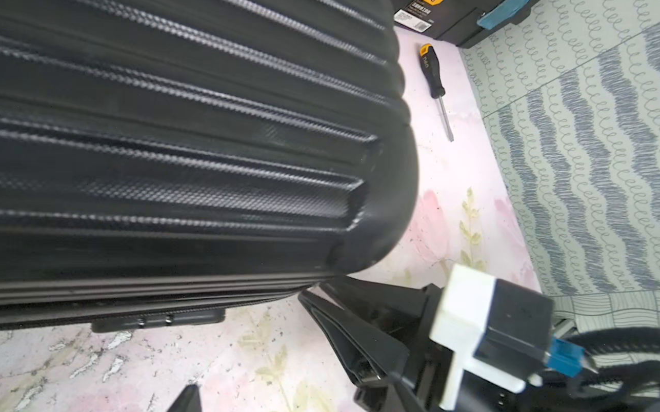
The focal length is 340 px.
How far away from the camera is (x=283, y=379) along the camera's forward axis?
1.075 feet

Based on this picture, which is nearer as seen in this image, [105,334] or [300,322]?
[105,334]

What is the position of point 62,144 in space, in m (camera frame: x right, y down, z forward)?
(-0.066, -0.014, 0.078)

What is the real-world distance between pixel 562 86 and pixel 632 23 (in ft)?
0.369

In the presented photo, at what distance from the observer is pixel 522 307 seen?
16.6 cm

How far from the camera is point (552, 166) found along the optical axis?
0.680 meters

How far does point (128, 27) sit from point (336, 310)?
19.1 centimetres

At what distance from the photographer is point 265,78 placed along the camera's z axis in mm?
117

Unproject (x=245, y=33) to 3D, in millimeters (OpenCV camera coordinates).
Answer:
(-29, -55, 115)

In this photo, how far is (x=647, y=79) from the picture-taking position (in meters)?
0.571

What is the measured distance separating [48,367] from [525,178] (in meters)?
0.773

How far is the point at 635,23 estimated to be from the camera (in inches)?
22.58

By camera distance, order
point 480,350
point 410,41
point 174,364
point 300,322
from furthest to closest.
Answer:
point 410,41, point 300,322, point 174,364, point 480,350

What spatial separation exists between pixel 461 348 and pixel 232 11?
0.547 feet

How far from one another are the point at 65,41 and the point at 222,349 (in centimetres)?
27.4

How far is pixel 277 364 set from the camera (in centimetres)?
32.8

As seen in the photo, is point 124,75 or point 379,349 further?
point 379,349

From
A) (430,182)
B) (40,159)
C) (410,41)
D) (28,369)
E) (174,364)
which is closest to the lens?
(40,159)

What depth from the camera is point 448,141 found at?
605 mm

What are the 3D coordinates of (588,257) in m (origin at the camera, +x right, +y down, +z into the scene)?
(0.449, 0.085, 0.655)

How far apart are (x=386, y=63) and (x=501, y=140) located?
66.9cm

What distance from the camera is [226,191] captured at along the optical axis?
10.1 cm

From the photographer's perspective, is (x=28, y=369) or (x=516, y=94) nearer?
(x=28, y=369)
